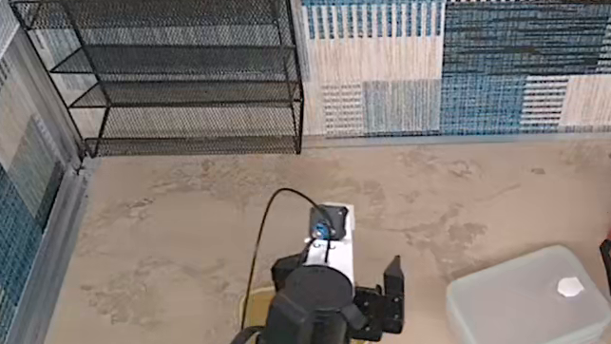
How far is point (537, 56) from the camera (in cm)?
115.3
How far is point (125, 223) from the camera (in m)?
1.130
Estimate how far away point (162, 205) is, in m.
1.164
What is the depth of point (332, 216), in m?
0.673
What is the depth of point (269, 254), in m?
1.088
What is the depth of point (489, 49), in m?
1.138
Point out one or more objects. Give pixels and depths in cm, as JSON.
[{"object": "black mesh shelf rack", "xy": [143, 46], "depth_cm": 111.3}]
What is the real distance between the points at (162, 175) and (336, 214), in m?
0.622
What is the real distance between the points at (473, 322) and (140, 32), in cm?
66.8
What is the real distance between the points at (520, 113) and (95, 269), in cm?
73.1
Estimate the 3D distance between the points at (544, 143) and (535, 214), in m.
0.165
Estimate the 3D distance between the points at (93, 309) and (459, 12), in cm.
69.2
